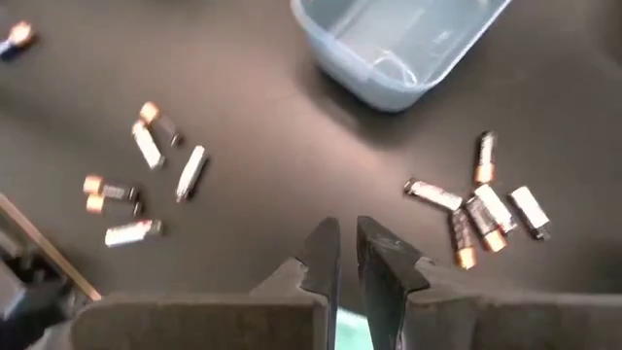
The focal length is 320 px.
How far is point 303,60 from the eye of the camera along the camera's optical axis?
12.93 inches

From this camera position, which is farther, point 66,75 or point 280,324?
point 66,75

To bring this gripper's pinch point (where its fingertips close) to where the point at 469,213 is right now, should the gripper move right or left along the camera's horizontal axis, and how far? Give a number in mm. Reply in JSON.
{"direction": "right", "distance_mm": 131}

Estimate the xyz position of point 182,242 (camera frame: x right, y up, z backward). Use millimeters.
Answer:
(-127, -65, -302)

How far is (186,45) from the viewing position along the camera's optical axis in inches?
13.32

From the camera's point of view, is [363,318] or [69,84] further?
[69,84]

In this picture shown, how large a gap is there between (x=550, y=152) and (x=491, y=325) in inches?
13.09

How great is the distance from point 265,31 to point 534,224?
32.1 cm

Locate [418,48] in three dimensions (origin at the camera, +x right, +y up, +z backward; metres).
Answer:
(0.106, 0.130, -0.322)

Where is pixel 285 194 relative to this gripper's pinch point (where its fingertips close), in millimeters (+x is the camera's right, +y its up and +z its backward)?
(-39, 0, -195)

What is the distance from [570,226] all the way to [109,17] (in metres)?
0.515

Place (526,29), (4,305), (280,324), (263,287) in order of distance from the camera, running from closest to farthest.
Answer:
1. (280,324)
2. (263,287)
3. (4,305)
4. (526,29)

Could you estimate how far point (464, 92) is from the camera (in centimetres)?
31.3

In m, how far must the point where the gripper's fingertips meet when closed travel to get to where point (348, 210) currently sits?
0.190

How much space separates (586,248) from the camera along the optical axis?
27.9cm

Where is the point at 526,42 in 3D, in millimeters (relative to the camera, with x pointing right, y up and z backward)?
(216, 136, -321)

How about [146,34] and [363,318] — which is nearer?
[363,318]

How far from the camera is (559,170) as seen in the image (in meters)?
0.293

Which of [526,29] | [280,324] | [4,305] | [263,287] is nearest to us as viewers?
[280,324]

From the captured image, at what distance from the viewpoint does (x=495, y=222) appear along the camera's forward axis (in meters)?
0.283

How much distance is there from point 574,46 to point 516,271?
0.235 meters

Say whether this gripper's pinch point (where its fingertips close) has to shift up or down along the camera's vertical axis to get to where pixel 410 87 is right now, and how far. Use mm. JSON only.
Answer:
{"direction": "up", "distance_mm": 86}

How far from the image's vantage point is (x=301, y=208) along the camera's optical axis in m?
0.301

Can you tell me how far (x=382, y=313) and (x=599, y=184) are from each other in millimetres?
323

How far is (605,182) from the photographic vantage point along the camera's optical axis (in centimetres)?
28.9

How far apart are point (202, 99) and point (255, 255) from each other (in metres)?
0.167

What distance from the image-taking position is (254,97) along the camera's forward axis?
1.061 ft
